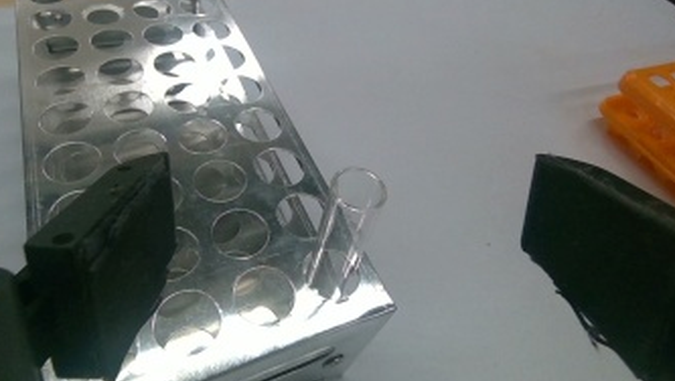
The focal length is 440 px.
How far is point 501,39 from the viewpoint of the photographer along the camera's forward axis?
0.407 metres

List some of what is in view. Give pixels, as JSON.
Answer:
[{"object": "clear tube", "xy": [345, 232]}]

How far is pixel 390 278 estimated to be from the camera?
0.233 meters

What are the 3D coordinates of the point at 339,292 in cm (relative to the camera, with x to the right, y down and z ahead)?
(0.0, 3.2, 14.2)

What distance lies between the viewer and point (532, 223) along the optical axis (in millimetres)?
97

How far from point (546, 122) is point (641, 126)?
0.199 ft

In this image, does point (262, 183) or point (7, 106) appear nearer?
point (262, 183)

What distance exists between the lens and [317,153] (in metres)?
0.277

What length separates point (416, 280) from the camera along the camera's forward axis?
0.236m

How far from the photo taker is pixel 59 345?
0.212ft

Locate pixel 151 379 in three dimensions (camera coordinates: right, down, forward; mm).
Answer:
(-49, 50, 114)

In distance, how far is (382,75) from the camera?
339mm

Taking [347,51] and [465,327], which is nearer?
[465,327]

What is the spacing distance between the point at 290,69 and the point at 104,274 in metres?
0.278

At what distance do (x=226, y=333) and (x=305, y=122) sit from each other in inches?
7.37

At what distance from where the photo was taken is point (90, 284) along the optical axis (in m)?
0.061

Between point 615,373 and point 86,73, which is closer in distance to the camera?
point 86,73

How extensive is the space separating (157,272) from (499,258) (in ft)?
0.704
